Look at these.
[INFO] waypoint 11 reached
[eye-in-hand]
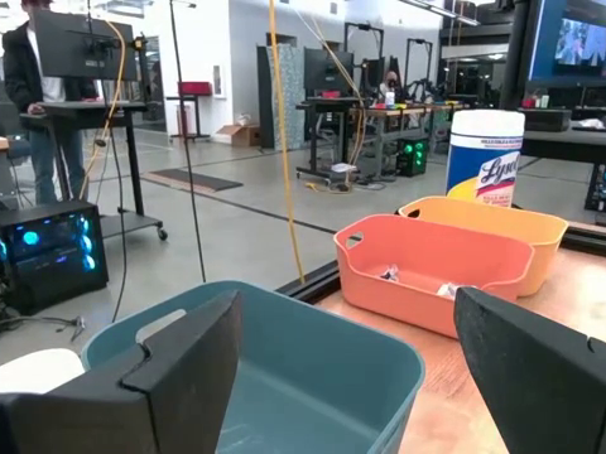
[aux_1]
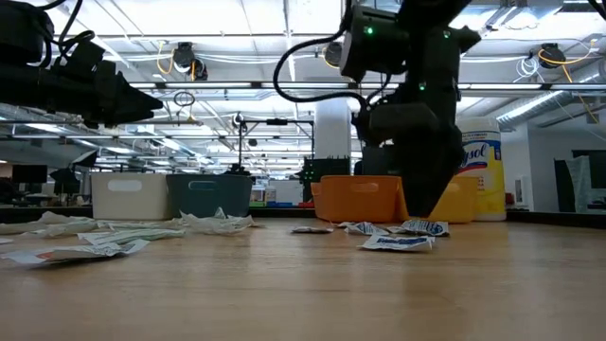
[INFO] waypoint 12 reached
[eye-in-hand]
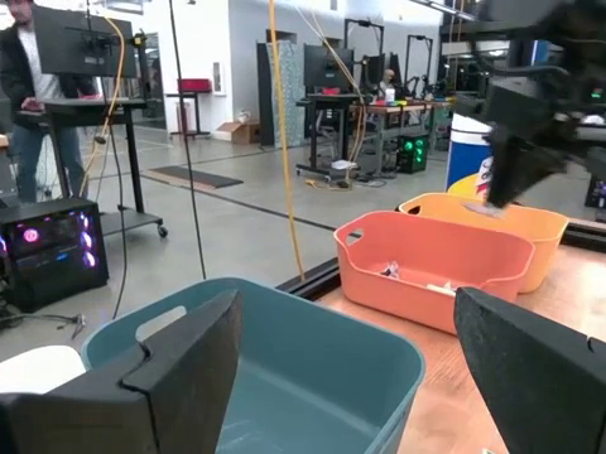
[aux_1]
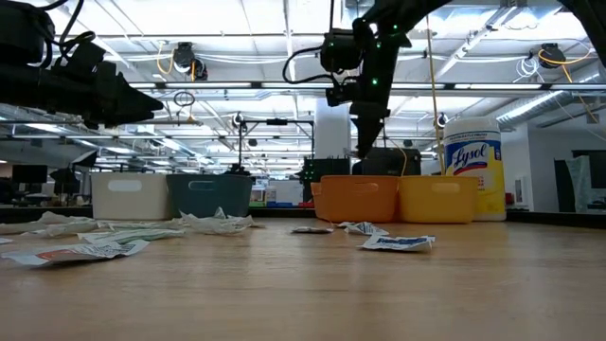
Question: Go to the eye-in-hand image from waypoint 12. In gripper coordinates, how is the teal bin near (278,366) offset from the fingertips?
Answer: 3.6 centimeters to the left, 16.9 centimeters down and 18.8 centimeters forward, gripper frame.

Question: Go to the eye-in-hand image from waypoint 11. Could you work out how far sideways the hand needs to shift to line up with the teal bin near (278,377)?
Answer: It comes to 3.6 centimeters to the left.

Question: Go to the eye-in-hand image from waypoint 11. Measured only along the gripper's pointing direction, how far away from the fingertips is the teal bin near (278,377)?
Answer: 18.4 centimeters more.

